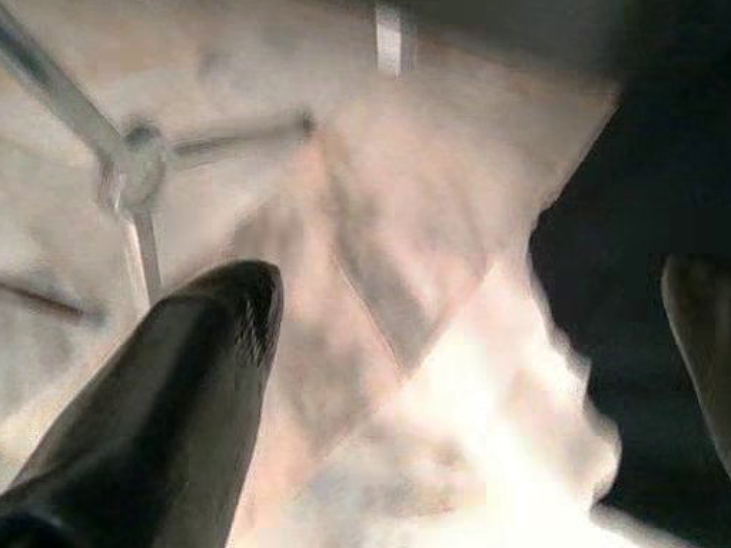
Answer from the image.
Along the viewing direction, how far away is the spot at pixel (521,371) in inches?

29in

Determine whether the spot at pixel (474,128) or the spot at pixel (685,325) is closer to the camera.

the spot at pixel (685,325)

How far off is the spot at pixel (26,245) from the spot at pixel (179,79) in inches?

13in

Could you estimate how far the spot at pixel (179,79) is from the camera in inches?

34in

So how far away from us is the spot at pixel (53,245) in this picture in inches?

33in

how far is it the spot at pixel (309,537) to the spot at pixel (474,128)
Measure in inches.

23in

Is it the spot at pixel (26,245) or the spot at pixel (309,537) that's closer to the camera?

the spot at pixel (309,537)

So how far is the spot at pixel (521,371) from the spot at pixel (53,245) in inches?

26in

